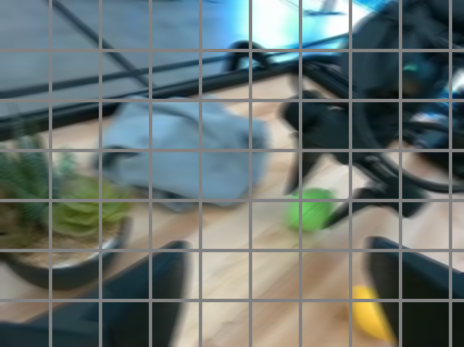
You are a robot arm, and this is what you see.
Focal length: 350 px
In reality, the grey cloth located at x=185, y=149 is 201 mm wide.
